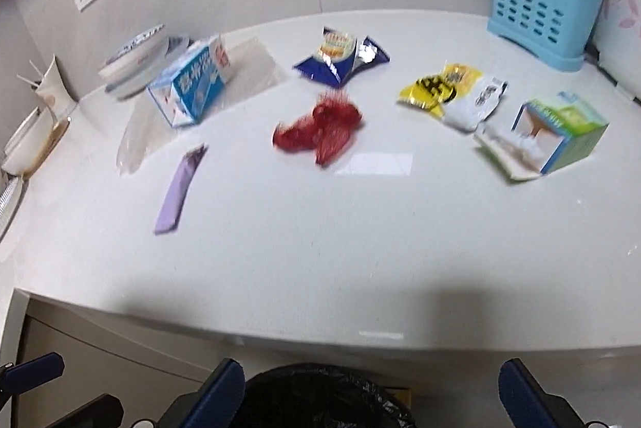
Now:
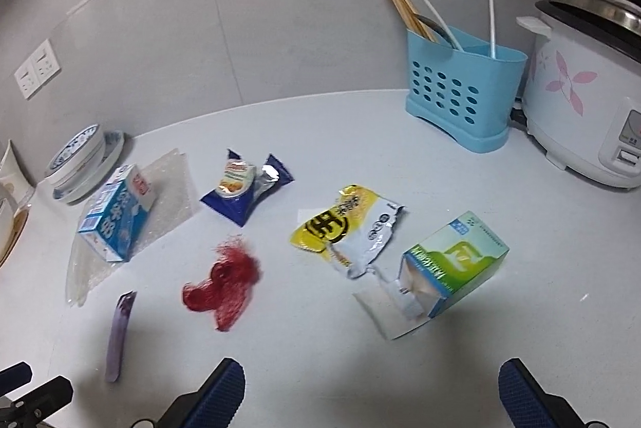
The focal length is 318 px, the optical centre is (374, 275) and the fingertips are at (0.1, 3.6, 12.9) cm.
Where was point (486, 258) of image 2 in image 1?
[592, 123]
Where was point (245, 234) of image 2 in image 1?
[344, 93]
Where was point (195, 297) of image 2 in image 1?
[290, 135]
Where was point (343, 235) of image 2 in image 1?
[452, 98]
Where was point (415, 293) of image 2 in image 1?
[536, 137]
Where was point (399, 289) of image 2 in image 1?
[519, 136]
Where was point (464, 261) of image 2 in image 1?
[576, 120]
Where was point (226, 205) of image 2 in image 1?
[323, 71]
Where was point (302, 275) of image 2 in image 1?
[411, 126]
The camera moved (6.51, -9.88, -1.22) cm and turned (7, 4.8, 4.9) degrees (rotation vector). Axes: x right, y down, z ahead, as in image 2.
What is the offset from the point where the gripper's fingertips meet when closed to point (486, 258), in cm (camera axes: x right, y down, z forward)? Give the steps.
Same point in image 1: (592, 123)
Lens distortion: too large to triangulate
Depth by eye ≈ 22.9 cm
Right of the camera ≈ 8.4 cm
Down from the camera ≈ -1.3 cm
Offset = (right, down, depth) − fingertips = (8.4, -1.3, 22.9) − (0.1, 3.6, 12.9) = (8.3, -4.9, 10.0) cm
Would closing now pinch that exact spot? no
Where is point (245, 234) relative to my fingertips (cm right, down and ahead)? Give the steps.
Same point in image 1: (344, 93)
Lens distortion: too large to triangulate
Depth by eye ≈ 31.1 cm
Right of the camera ≈ -13.5 cm
Down from the camera ≈ -4.3 cm
Offset = (right, down, depth) − fingertips = (-13.5, -4.3, 31.1) − (0.1, 3.6, 12.9) = (-13.6, -7.9, 18.2) cm
Would closing now pinch that exact spot? no
